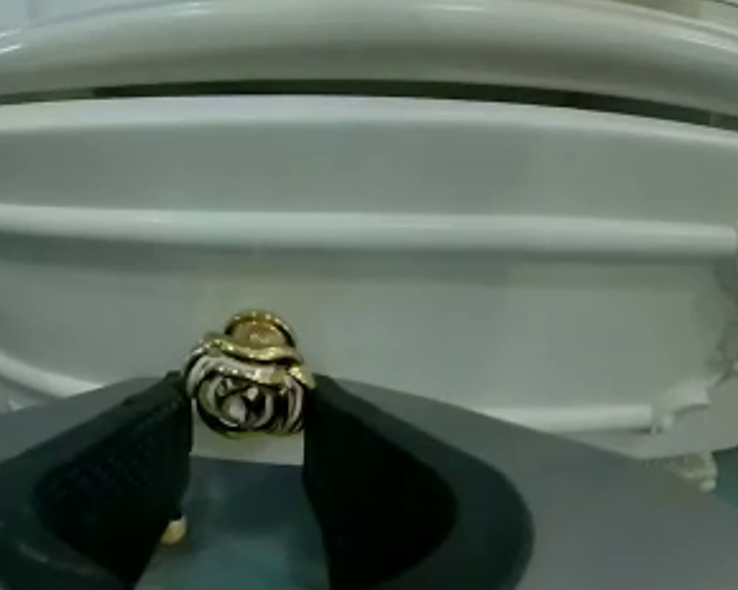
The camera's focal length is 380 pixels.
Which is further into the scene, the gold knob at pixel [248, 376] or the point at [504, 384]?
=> It would be the point at [504, 384].
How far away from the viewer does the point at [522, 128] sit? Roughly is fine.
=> About 86 millimeters.
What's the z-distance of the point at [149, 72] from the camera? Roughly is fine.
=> Roughly 102 millimeters.
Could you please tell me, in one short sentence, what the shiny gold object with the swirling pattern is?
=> It is a decorative knob on a piece of white furniture.
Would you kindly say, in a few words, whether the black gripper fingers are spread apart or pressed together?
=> Spread apart.
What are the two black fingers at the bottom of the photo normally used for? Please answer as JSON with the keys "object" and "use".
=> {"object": "gripper fingers", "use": "grasping and holding objects"}
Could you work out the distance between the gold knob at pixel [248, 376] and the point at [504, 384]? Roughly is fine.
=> The distance is about 76 millimeters.
